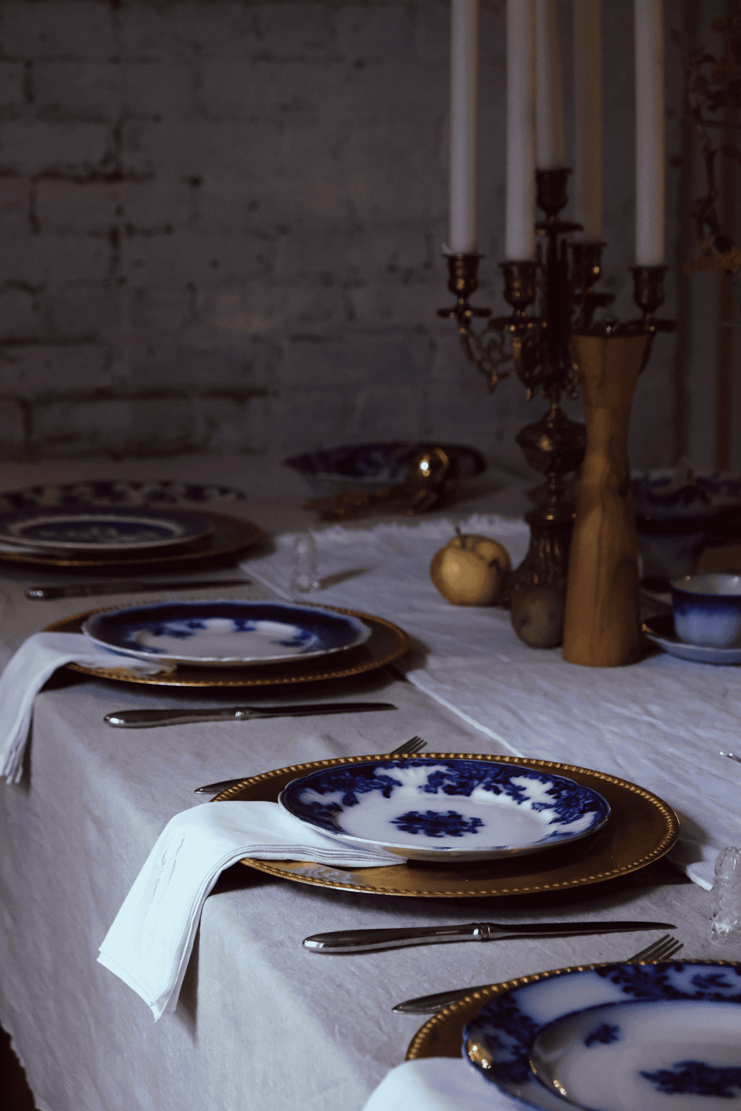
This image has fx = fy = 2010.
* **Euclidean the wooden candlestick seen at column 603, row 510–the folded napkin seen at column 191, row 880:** 0.7 m.
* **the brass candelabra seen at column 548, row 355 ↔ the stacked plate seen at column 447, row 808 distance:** 0.7 m.
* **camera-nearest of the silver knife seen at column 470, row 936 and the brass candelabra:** The silver knife.
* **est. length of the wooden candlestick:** 0.3 m.
